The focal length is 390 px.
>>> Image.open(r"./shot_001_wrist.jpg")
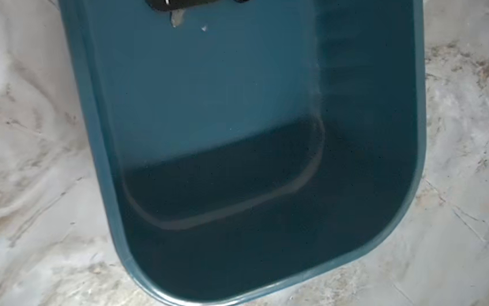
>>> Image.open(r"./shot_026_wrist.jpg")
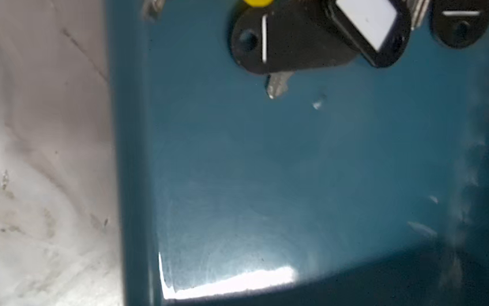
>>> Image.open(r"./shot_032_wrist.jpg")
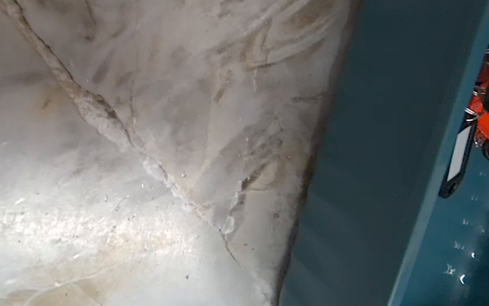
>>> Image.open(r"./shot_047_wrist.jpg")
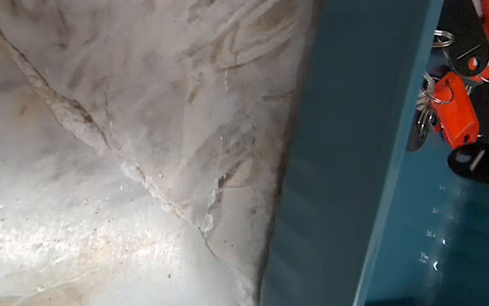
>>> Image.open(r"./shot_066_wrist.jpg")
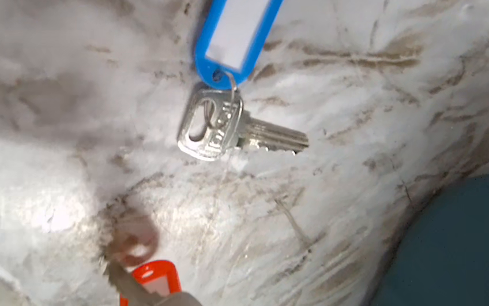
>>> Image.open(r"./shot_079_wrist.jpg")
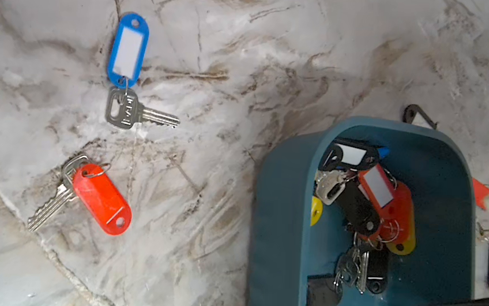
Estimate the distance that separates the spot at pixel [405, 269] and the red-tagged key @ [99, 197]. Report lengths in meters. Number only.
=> 0.264
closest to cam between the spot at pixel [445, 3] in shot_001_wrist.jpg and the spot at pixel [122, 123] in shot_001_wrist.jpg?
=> spot at pixel [122, 123] in shot_001_wrist.jpg
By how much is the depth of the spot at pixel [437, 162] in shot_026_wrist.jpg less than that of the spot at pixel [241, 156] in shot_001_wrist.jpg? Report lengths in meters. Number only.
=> 0.070
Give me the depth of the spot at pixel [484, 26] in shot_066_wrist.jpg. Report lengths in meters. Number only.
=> 0.176
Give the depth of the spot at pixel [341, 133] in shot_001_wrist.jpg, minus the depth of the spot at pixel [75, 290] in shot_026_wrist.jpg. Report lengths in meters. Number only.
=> 0.132
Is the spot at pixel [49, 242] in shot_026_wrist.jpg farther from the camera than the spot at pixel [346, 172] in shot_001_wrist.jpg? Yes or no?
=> No
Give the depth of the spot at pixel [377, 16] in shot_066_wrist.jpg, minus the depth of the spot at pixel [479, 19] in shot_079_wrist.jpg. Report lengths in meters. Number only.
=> -0.326
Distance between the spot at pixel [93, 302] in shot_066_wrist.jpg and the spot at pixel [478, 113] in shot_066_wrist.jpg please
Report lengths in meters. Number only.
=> 0.177
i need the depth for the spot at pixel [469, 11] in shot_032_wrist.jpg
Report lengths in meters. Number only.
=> 0.137
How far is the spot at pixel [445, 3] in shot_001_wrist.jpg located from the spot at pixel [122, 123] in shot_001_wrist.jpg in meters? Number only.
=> 0.234
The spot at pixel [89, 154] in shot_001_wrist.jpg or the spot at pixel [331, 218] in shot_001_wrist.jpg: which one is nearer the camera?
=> spot at pixel [89, 154] in shot_001_wrist.jpg
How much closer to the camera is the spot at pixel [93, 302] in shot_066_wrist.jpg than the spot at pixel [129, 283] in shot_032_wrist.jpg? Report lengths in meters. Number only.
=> 0.026
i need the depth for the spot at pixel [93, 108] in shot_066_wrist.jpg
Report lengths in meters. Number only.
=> 0.114
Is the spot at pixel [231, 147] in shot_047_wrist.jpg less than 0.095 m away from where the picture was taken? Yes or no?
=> No
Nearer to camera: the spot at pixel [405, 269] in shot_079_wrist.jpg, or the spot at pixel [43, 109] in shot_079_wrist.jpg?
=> spot at pixel [43, 109] in shot_079_wrist.jpg
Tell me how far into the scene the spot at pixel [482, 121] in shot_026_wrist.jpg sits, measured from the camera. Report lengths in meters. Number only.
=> 0.184
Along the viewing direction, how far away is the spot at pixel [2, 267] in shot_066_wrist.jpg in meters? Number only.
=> 0.120
